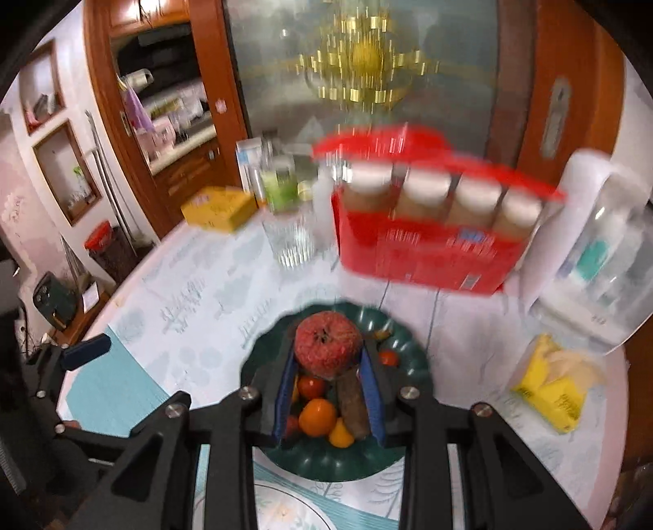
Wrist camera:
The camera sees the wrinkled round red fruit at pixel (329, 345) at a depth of 10.4 centimetres.
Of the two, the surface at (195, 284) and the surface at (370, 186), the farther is the surface at (195, 284).
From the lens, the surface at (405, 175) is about 26.1 centimetres away.
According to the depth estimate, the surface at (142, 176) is 87.9 centimetres from the camera.
